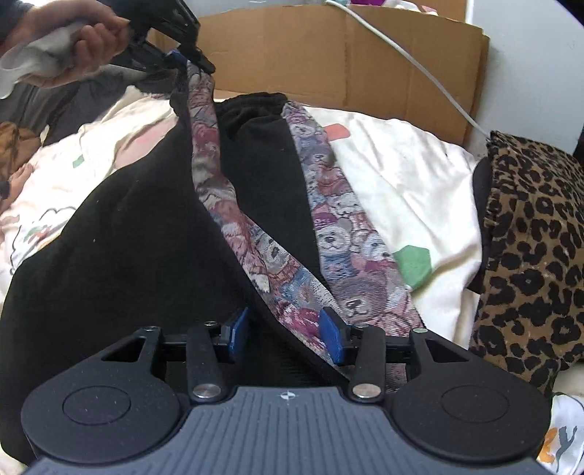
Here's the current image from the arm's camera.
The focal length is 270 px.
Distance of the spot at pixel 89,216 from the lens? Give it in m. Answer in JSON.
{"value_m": 0.228}

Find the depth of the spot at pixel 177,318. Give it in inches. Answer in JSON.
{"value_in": 6.5}

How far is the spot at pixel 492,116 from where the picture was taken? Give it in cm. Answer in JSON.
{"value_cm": 28.8}

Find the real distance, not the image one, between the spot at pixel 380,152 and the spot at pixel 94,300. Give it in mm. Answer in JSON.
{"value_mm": 347}

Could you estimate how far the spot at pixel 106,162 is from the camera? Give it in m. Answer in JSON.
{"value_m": 0.332}

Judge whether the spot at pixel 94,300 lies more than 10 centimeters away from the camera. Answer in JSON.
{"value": true}

